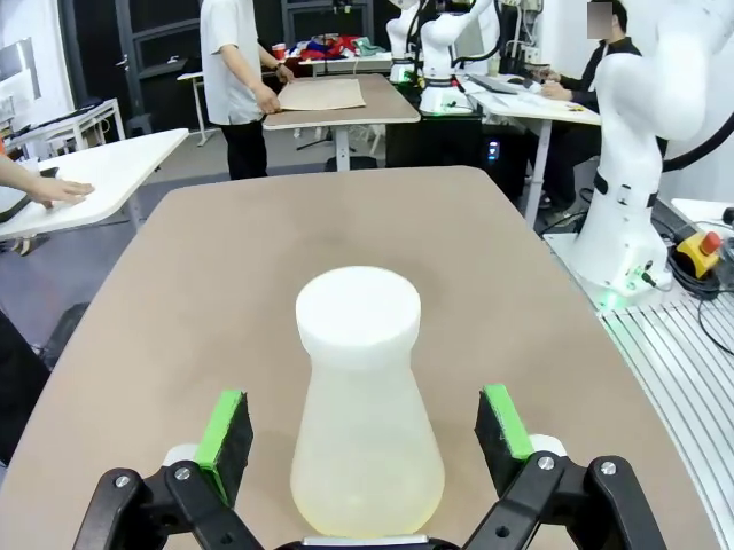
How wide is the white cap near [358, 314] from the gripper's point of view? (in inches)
1.9
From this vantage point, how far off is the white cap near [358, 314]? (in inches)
6.3
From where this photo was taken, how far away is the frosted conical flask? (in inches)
7.0
